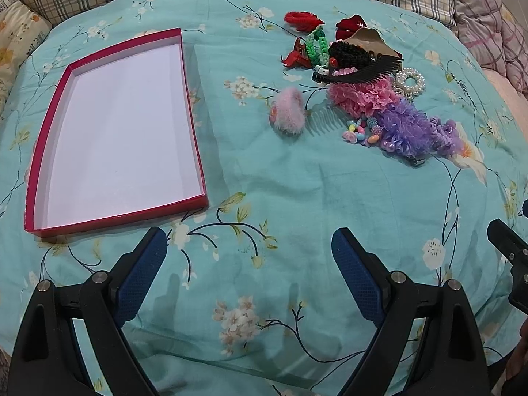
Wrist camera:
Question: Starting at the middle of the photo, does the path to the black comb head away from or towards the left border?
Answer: Away from.

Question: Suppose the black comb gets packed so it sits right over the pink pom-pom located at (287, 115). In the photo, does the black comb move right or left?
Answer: Left.

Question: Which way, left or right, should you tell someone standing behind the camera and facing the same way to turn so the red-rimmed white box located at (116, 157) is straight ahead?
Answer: Left.

